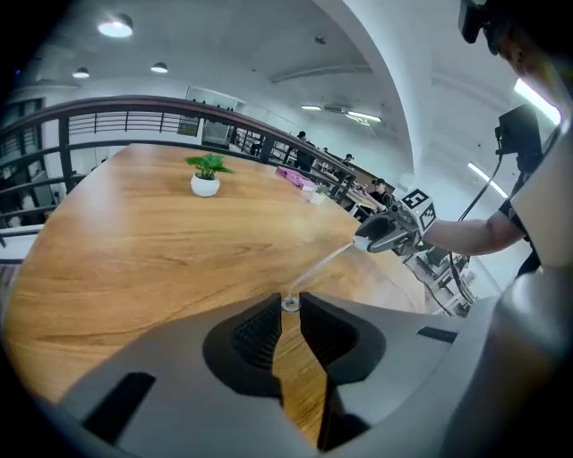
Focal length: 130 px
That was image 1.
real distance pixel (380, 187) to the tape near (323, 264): 243 centimetres
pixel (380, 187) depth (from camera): 200 centimetres
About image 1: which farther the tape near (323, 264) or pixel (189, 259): The tape near (323, 264)
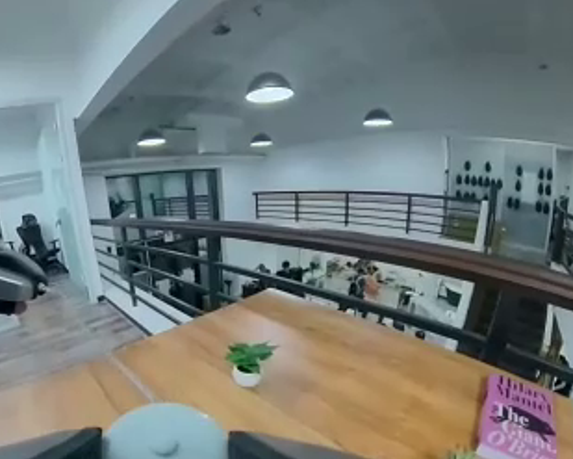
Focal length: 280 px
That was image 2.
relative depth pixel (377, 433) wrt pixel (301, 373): -15 centimetres
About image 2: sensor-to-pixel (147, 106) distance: 520 centimetres
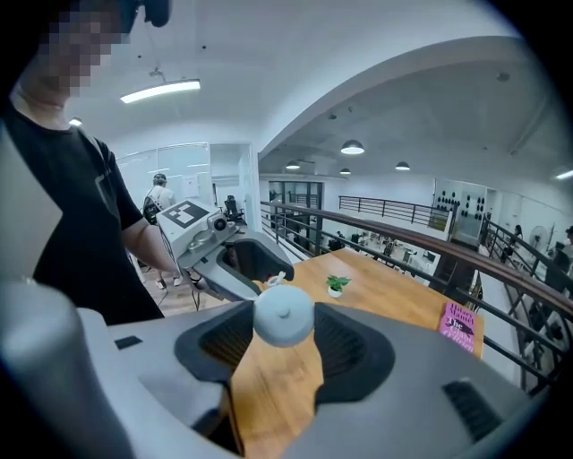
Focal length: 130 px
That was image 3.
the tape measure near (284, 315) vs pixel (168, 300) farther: Pixel (168, 300)
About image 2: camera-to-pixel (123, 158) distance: 501 centimetres
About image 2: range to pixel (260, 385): 54 centimetres
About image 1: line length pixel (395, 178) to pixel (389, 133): 164 centimetres
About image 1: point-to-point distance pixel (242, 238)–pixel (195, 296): 12 centimetres
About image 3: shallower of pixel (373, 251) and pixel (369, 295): Pixel (369, 295)
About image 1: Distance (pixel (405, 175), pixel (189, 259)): 544 centimetres
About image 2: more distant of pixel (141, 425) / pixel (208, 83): Pixel (208, 83)
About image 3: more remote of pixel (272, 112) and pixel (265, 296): Pixel (272, 112)
